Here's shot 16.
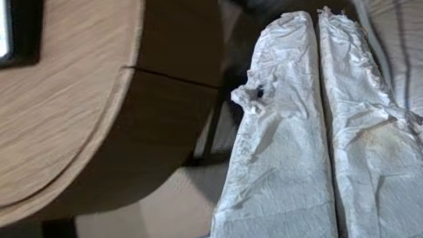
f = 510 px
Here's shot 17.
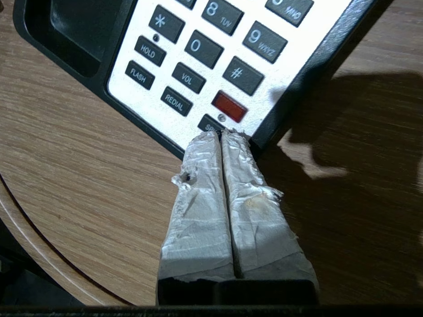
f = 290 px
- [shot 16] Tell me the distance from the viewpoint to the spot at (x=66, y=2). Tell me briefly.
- I'd estimate 51.0 cm.
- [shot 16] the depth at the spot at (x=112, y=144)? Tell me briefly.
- Somewhere near 47.7 cm.
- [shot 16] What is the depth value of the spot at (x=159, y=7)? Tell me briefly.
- Around 47.4 cm.
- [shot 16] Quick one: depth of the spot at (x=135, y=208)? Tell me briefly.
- I'd estimate 116.0 cm.
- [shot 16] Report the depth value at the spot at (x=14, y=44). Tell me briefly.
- 50.3 cm or so.
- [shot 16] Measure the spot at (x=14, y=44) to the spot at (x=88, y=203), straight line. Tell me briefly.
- 17.2 cm
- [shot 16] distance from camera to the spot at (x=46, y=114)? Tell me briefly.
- Roughly 51.1 cm from the viewpoint.
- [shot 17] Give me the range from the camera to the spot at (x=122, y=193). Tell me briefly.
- It's about 18.4 cm away.
